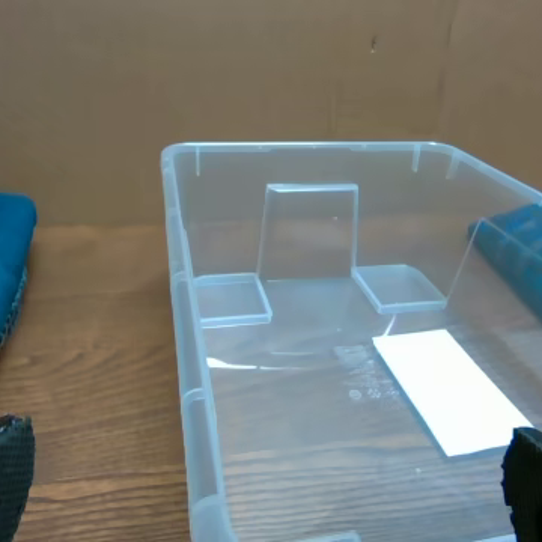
Estimate the distance between the camera and the white label at (470, 416).

34.0 cm

What's the span of the white label at (470, 416) along its longest direction?

11.8 cm

Measure how far the white label at (470, 416) and the container at (347, 243) are from each other.

20.5 cm

please estimate depth for the container

48.6 cm

